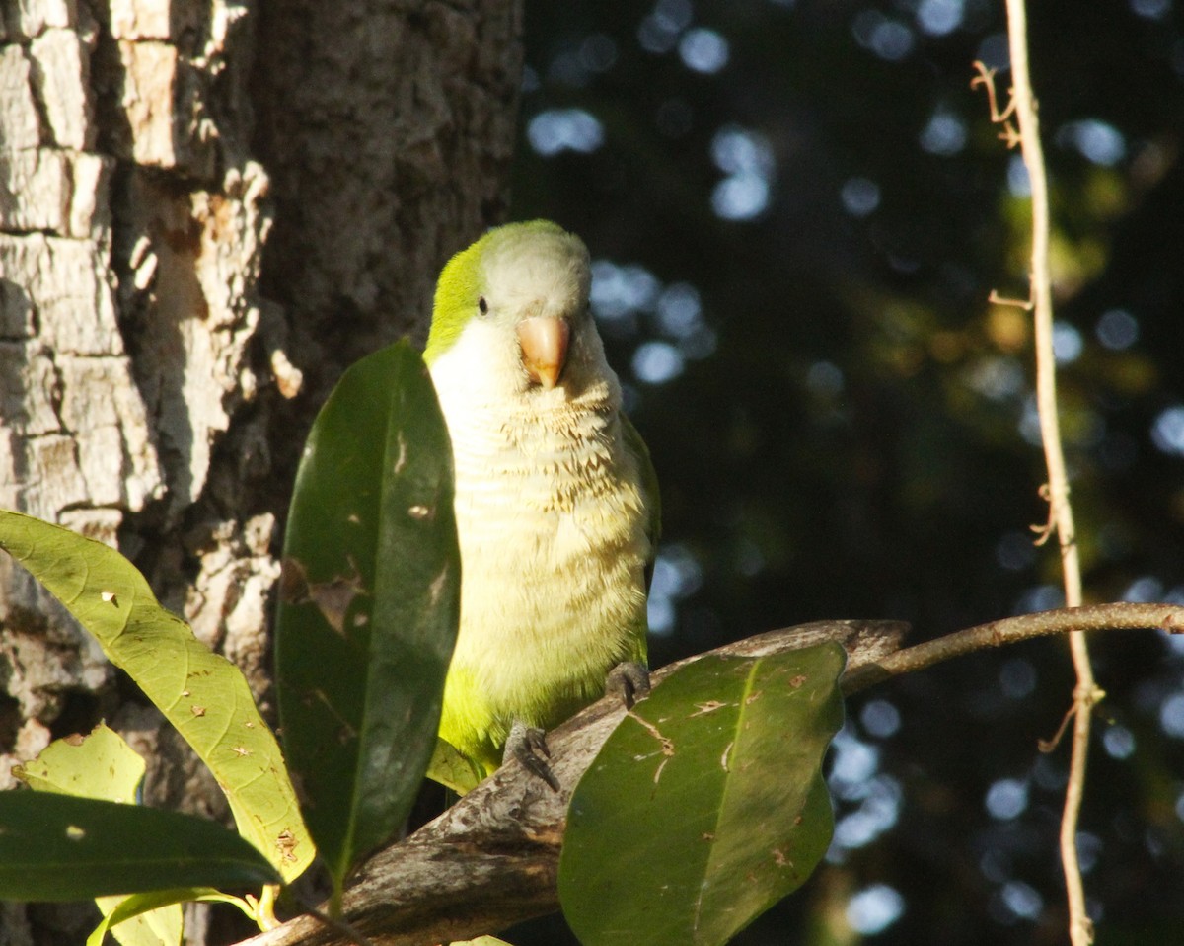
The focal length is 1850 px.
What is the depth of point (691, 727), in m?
0.375
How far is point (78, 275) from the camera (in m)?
0.486
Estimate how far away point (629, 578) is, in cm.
54.0
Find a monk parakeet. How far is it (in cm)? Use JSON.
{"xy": [538, 496], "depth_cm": 52.7}
